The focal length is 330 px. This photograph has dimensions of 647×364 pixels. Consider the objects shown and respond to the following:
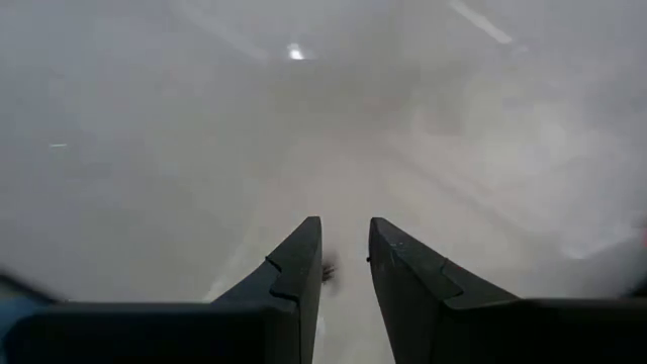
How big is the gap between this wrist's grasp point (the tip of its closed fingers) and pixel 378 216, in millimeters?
82

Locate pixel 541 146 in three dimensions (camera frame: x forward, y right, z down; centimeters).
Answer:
(16.3, 11.0, -1.7)

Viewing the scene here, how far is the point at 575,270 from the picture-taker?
0.187m

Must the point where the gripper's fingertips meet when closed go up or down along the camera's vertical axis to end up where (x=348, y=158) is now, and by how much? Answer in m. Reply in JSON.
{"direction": "up", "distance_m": 0.030}

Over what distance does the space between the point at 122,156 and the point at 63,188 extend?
0.169 ft

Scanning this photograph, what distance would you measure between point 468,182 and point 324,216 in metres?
0.081

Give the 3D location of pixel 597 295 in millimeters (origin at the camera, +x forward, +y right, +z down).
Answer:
(192, 163, 68)

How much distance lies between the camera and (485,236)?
0.608 feet

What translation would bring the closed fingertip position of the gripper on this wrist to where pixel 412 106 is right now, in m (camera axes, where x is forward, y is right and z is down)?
(0.053, 0.034, -0.055)

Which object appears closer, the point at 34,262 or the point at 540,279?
the point at 540,279

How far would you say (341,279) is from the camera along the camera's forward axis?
20.8 centimetres

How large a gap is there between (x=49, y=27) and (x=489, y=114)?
0.743 ft

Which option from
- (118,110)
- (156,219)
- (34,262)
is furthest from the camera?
(34,262)

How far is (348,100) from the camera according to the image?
0.540 feet

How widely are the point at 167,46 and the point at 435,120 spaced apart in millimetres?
139

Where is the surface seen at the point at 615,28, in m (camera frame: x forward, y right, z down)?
(0.140, 0.126, -0.065)

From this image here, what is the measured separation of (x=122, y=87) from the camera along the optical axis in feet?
0.572

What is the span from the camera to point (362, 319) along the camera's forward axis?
0.219 meters

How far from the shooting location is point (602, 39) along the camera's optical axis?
142 millimetres

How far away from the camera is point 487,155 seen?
6.60 inches

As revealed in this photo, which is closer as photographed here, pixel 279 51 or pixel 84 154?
pixel 279 51

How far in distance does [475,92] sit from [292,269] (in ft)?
0.435

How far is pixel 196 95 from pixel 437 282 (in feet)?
0.503

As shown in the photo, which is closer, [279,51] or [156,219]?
[279,51]

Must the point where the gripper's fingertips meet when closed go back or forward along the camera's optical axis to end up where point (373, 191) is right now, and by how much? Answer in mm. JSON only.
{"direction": "forward", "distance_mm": 73}

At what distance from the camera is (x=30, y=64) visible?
0.175 m

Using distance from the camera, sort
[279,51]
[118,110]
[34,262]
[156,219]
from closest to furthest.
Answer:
[279,51], [118,110], [156,219], [34,262]
